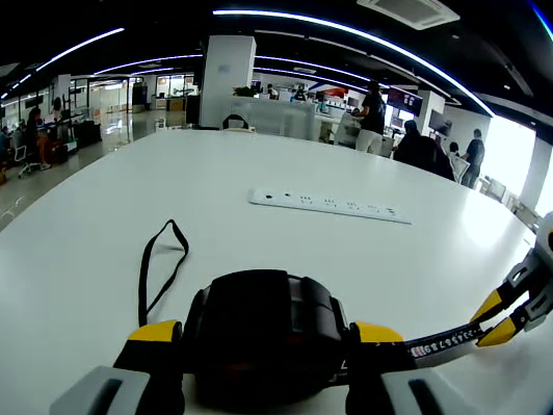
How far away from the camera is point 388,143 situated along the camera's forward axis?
2438 mm

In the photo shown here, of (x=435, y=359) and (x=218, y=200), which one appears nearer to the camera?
(x=435, y=359)

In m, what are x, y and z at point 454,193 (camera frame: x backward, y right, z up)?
(-0.665, 0.718, 0.070)

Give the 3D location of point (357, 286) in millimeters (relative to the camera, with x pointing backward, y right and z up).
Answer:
(-199, 82, -78)

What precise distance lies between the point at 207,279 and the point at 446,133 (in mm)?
4312

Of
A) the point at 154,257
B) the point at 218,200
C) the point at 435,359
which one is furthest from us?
the point at 218,200

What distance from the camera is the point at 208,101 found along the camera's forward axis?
4.323 meters

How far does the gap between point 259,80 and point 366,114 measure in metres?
4.091

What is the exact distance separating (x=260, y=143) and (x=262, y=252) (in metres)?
0.535

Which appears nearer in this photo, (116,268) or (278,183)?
(116,268)

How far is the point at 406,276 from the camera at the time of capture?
22.0 centimetres

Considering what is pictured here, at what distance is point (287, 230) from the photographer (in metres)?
0.272

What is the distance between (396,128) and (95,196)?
3.623m

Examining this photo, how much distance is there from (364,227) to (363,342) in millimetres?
252

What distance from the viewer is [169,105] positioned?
4.894 m

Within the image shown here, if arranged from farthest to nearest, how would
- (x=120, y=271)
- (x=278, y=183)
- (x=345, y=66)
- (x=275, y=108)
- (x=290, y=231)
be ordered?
(x=345, y=66) > (x=275, y=108) > (x=278, y=183) > (x=290, y=231) > (x=120, y=271)

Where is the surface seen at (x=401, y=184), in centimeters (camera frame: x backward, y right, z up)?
(-56.7, 36.8, 7.3)

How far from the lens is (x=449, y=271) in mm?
233

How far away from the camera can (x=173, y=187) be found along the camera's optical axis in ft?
1.108

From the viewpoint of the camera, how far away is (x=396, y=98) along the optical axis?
8.936ft

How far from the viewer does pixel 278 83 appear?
5417mm

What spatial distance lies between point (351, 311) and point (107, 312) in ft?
0.702

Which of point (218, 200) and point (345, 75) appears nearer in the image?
point (218, 200)
